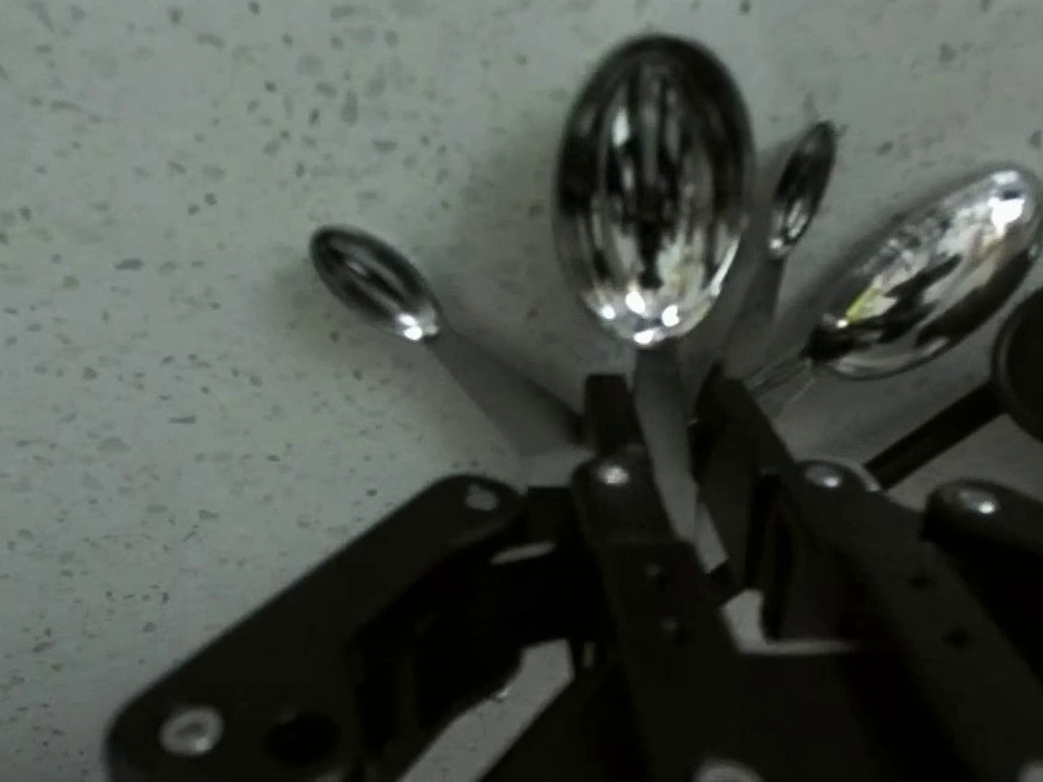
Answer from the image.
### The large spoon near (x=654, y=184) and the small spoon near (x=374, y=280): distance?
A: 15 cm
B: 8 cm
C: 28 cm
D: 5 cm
D

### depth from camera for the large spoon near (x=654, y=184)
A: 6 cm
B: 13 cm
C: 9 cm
B

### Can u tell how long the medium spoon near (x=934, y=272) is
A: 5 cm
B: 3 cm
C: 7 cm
A

